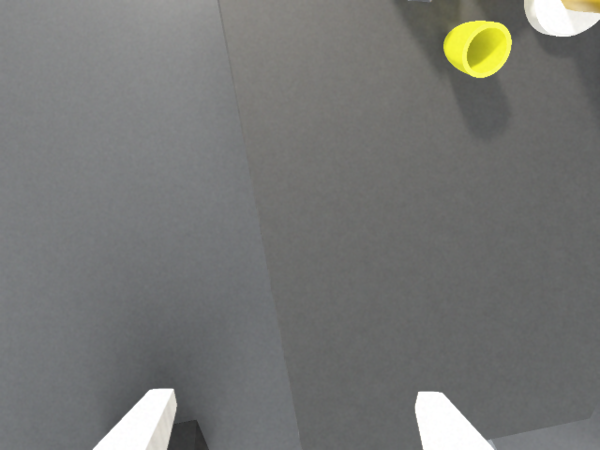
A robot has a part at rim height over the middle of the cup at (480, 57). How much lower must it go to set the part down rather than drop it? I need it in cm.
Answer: 5.3 cm
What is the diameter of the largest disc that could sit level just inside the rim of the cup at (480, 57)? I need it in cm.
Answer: 3.8 cm
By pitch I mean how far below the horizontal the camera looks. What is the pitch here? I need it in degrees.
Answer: 58 deg
